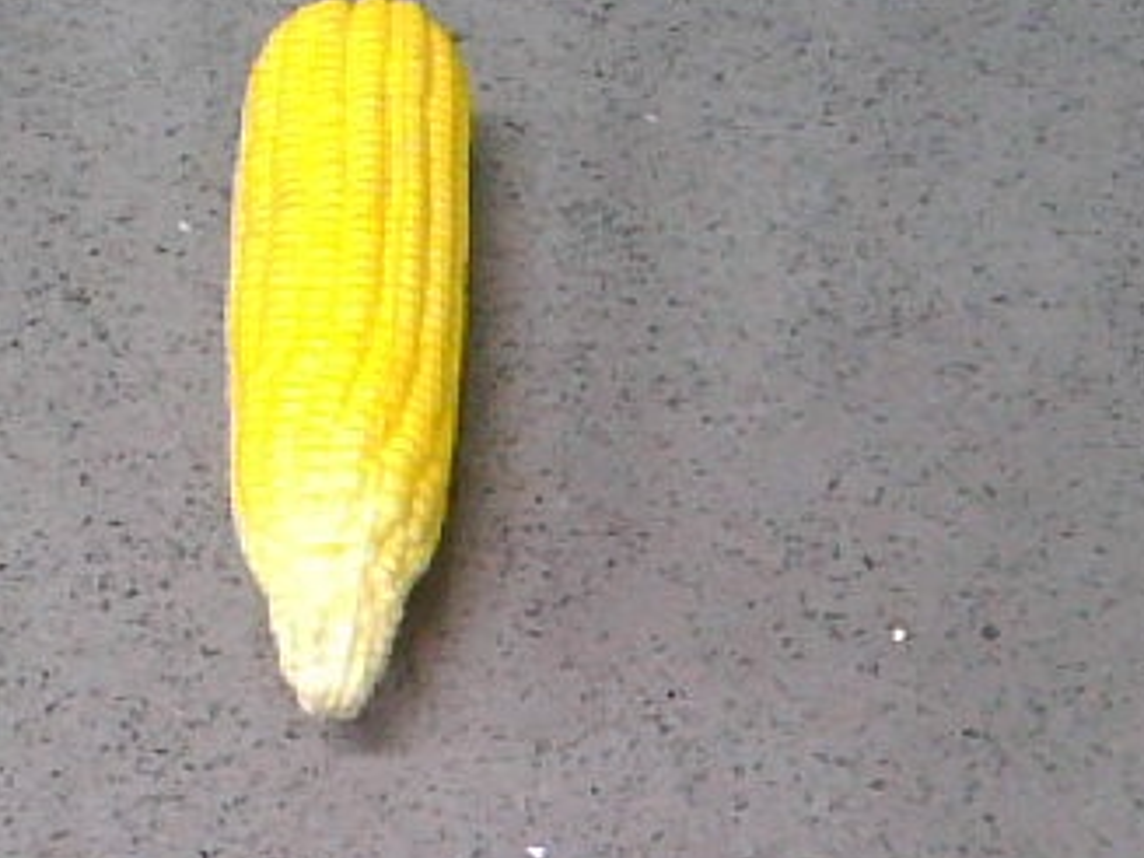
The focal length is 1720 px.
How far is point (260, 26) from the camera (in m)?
0.46
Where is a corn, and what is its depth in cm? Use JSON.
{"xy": [351, 225], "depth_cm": 34.5}
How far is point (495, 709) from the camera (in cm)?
33.1
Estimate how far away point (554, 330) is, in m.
0.39
